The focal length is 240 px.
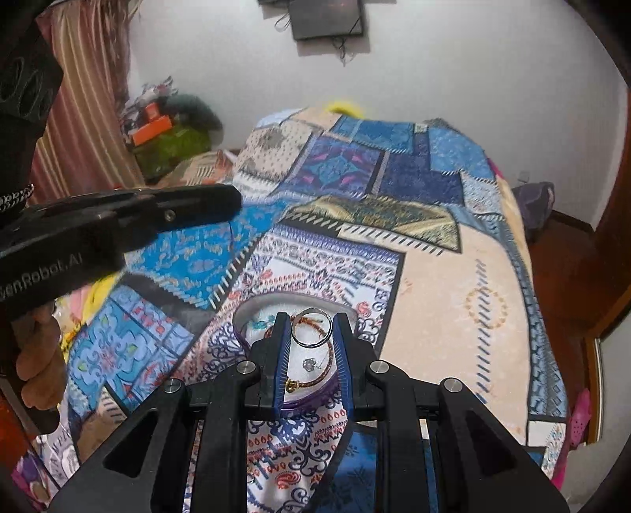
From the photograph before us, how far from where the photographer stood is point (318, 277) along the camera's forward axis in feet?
0.845

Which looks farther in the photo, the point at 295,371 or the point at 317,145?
the point at 317,145

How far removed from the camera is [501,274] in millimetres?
232

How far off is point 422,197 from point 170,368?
0.504 metres

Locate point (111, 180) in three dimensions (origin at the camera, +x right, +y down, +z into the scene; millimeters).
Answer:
(-1485, -607, 1325)

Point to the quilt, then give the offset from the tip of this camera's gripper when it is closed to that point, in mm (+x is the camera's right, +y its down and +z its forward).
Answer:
(434,284), offset (136, -11, 107)

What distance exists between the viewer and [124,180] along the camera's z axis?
1416 millimetres

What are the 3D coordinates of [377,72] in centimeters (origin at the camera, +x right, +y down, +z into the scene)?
(38.3, -103.0, 99.5)

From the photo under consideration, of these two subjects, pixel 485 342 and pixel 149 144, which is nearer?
pixel 485 342

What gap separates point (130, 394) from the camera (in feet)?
0.558

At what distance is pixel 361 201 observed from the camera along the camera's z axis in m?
0.398

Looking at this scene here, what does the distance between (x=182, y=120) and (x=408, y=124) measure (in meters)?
1.447

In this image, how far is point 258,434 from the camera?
142 mm

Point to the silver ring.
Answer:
(312, 332)

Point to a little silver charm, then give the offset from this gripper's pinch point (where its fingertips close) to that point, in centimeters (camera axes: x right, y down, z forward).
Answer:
(310, 364), offset (0.1, 3.8, 3.6)

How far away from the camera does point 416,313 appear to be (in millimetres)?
215

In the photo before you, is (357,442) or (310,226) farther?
(310,226)

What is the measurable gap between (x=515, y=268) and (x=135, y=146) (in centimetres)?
199.4

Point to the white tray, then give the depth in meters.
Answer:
[258, 310], 0.197 meters

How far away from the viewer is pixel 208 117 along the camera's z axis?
4.651 feet

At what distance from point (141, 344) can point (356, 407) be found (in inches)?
9.64
